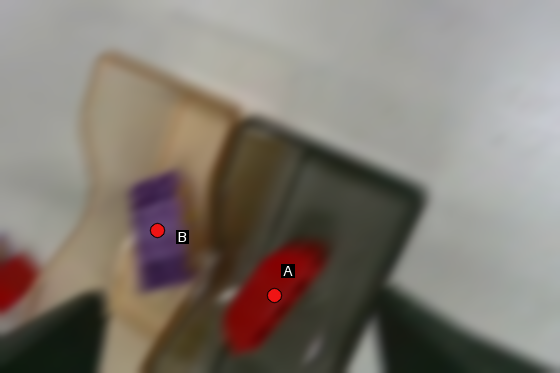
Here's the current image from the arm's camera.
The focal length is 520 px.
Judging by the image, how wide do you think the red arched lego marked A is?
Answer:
Around 2.6 cm.
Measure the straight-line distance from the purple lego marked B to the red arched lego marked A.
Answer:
Around 7.9 cm.
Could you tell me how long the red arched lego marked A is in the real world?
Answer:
Around 6.6 cm.
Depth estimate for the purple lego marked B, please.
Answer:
Around 28.0 cm.
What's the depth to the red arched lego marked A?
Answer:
Around 24.2 cm.
